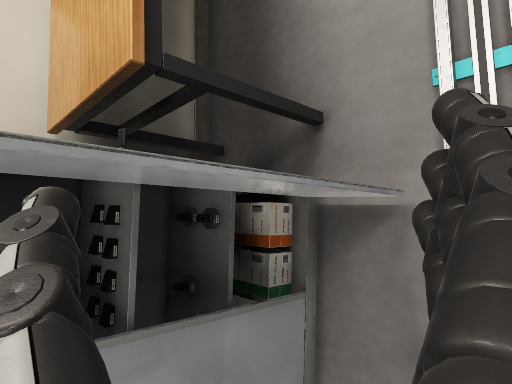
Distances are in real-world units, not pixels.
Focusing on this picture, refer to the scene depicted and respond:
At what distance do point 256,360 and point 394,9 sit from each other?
1358 mm

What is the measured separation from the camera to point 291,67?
64.40 inches

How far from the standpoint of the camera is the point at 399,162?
124.7cm

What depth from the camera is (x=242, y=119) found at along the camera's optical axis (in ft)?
6.10

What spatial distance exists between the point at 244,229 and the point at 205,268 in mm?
280

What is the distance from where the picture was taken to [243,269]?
4.863 feet

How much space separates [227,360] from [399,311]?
0.61 meters

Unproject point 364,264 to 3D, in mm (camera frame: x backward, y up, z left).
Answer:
(-1320, -273, -408)

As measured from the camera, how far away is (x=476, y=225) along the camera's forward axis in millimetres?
62

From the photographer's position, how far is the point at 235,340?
114.7 cm

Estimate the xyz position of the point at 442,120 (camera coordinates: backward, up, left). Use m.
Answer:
(-0.112, 0.023, -0.059)

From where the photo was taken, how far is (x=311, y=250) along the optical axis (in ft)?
4.74

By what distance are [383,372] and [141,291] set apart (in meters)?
0.95

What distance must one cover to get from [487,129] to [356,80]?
1.41m

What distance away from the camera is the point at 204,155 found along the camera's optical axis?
202.5 cm

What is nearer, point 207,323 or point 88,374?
point 88,374

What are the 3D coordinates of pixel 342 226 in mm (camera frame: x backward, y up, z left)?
(-1396, -137, -344)

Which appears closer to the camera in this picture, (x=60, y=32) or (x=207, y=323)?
(x=207, y=323)

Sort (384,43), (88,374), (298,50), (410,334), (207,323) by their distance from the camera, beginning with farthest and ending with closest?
1. (298,50)
2. (384,43)
3. (410,334)
4. (207,323)
5. (88,374)

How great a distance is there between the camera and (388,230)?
1.26 m

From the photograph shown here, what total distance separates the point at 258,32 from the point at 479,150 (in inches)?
75.16

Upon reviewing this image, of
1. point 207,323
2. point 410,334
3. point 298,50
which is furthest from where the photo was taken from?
point 298,50

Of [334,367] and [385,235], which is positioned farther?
[334,367]
